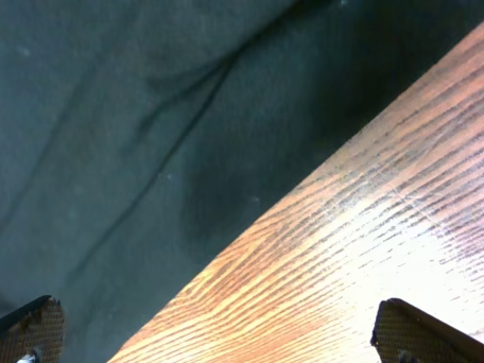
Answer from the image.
Does the black fabric at (x=105, y=126) lie on the left-hand or right-hand side of the gripper?
Left.
How much reach is still needed along the approach axis to get level with the black fabric at (x=105, y=126) in cm?
~9.6 centimetres.
In the wrist cam, what up/down offset separates the end effector's pointing axis from the black fabric at (x=105, y=126) in cm?
2.9 centimetres up.
